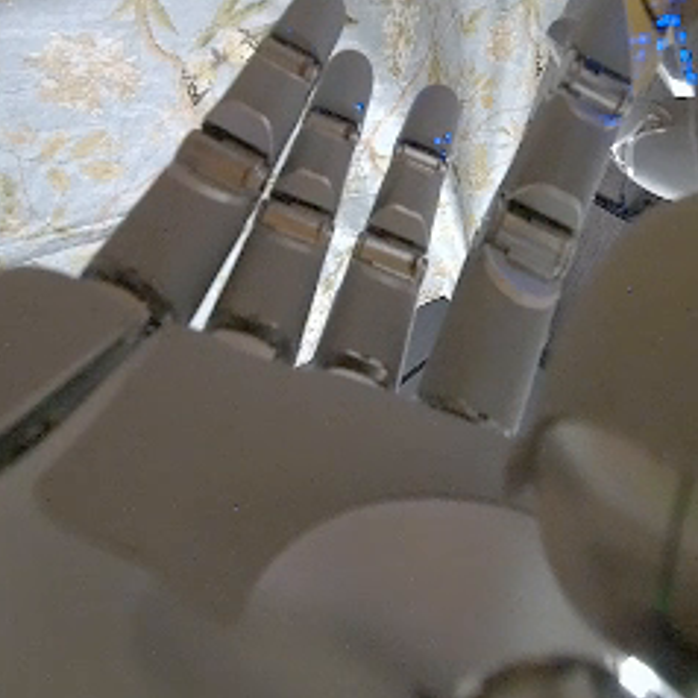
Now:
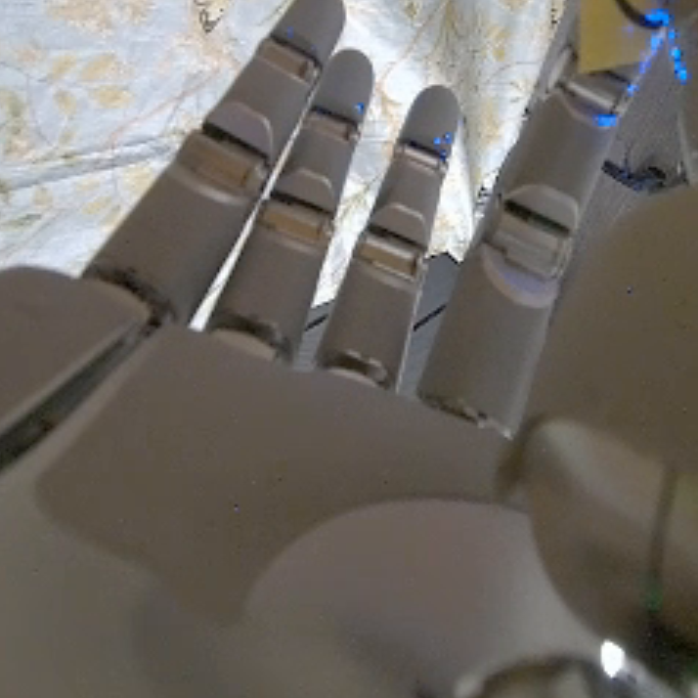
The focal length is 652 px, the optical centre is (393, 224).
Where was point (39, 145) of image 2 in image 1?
[32, 221]
